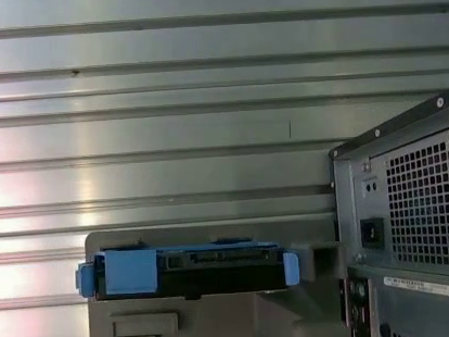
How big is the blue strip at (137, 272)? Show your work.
Physical size: about 2.6 cm
Edges: (105, 272), (156, 272)
Apparent size = 156 - 105 = 51 px
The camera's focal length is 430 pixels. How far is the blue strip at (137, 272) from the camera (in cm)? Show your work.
Distance from the camera = focal length * physical size / apparent size = 430 * 2.6 / 51 = 21.9 cm
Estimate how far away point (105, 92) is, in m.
0.385
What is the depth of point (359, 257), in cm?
36.3
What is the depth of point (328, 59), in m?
0.392
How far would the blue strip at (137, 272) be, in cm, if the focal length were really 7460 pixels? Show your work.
Distance from the camera = focal length * physical size / apparent size = 7460 * 2.6 / 51 = 380.3 cm
